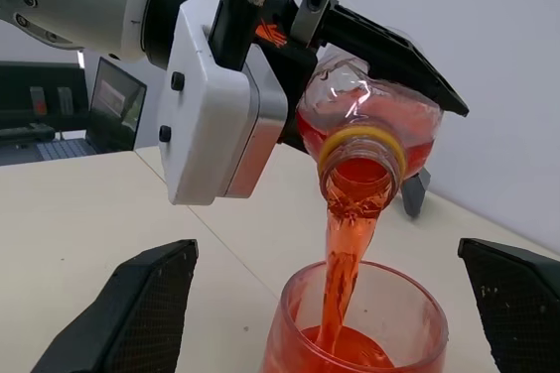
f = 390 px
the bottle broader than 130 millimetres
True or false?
false
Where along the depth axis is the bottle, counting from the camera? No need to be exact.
about 147 millimetres
